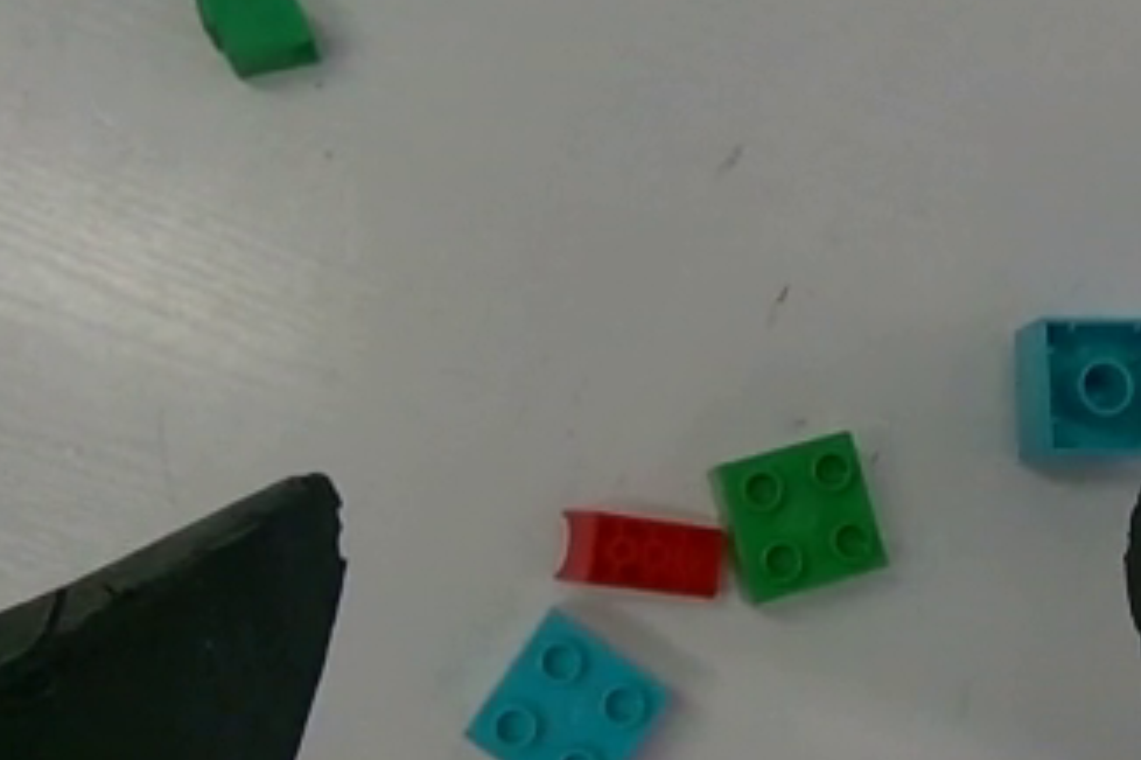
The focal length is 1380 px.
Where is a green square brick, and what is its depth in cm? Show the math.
Position in the image: (799, 506)
Edges: (780, 448), (818, 586)
Apparent size = sqrt((818 - 780)**2 + (586 - 448)**2) = 143 px
True size ~ 3.1 cm
Depth = focal length * true size / apparent size = 1380 * 3.1 / 143 = 29.9 cm
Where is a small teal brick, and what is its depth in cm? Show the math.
Position in the image: (575, 709)
Edges: (508, 669), (630, 758)
Apparent size = sqrt((630 - 508)**2 + (758 - 669)**2) = 151 px
True size ~ 3.2 cm
Depth = focal length * true size / apparent size = 1380 * 3.2 / 151 = 29.2 cm
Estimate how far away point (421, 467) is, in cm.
30.9
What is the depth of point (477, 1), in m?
0.328
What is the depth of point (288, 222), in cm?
31.3
